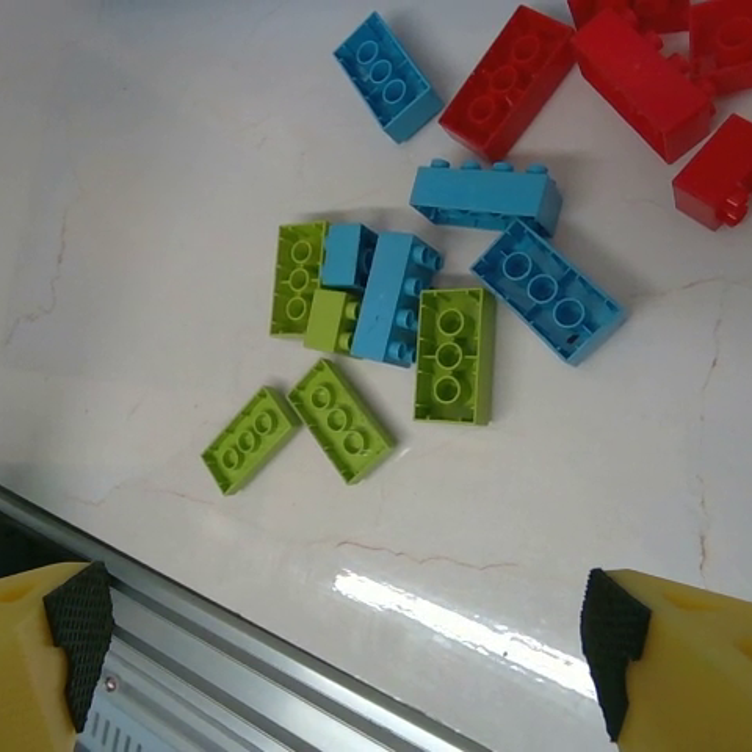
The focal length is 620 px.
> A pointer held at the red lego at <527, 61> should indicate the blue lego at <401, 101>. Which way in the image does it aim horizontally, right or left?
left
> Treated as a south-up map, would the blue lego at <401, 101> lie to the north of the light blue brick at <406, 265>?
no
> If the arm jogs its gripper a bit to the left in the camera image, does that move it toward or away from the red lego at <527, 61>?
away from
